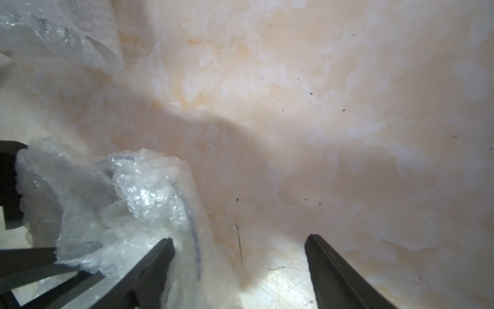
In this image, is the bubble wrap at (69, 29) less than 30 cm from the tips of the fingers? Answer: yes
